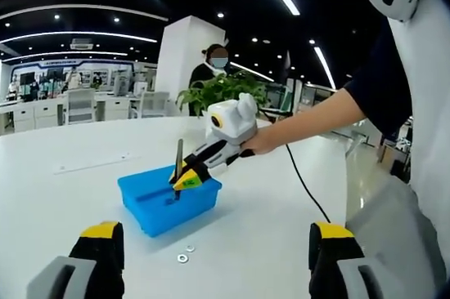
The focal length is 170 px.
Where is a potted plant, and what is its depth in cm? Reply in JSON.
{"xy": [223, 87], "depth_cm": 71.1}
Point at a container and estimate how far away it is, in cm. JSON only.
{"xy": [147, 192], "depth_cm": 33.2}
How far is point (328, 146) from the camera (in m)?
1.140
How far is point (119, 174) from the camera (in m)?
0.386
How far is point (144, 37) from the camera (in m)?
4.050
